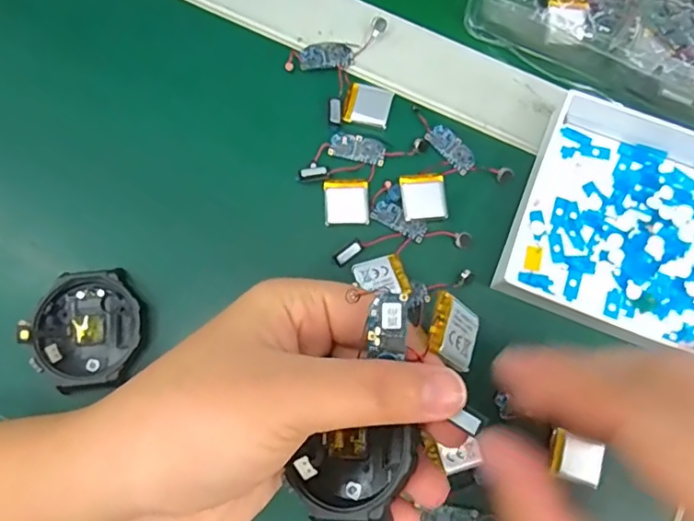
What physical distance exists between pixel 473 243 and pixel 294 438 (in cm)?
14.5

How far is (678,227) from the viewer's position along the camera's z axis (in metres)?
0.264

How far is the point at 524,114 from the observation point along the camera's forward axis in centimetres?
28.3

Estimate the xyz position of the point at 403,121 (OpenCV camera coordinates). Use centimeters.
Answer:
(2.9, -7.1, 28.0)

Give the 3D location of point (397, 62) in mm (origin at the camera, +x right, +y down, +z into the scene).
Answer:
(26, -103, 288)

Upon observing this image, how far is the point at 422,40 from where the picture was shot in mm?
291

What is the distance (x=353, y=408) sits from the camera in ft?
0.521

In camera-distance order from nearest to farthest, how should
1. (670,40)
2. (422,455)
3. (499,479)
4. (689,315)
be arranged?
(499,479), (422,455), (689,315), (670,40)

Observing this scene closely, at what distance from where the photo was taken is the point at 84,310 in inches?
10.01

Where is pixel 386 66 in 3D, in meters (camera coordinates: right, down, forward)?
(0.020, -0.101, 0.287)

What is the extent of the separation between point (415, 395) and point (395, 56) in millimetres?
194

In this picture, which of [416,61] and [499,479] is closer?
[499,479]

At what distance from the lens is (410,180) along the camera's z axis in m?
0.268

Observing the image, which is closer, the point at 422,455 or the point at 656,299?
the point at 422,455

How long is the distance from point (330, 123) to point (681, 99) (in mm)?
181

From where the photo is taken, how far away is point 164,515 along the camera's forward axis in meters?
0.162

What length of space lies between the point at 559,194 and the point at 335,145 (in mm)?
113

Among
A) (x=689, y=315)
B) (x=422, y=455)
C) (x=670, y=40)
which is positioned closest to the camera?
(x=422, y=455)

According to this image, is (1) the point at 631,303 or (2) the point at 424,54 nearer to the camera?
(1) the point at 631,303

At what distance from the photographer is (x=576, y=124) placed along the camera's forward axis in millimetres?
277

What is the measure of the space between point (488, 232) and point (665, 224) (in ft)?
0.280

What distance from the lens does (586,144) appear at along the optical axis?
0.276 meters
